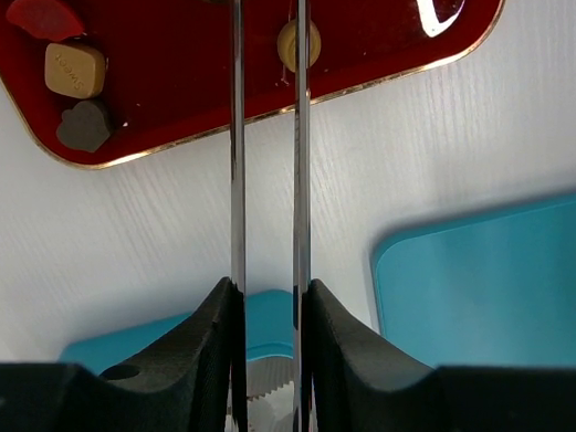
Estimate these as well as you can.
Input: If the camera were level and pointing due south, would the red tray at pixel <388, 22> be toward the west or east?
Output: west
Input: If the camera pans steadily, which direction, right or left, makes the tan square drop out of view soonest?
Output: right
